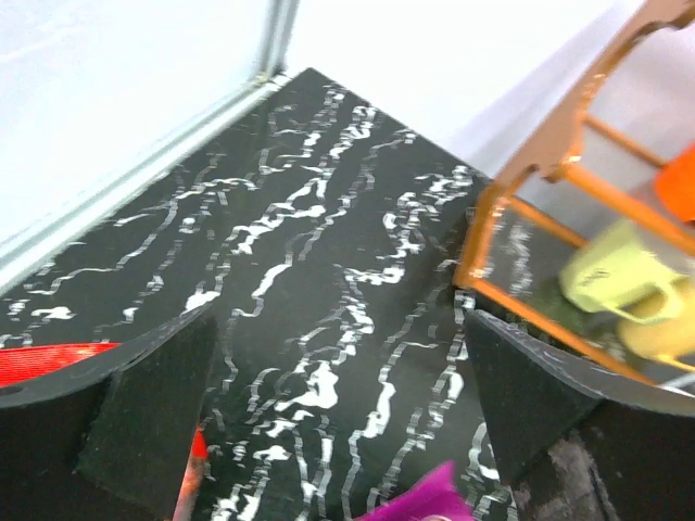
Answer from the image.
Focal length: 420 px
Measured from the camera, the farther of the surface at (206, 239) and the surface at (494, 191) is the surface at (494, 191).
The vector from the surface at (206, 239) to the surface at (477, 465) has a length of 30.9 centimeters.
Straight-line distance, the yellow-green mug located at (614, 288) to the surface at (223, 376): 40.0 centimeters.
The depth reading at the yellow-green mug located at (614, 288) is 44.4 centimeters.
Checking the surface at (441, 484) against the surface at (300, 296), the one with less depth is the surface at (441, 484).
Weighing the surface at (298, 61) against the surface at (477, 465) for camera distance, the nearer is the surface at (477, 465).
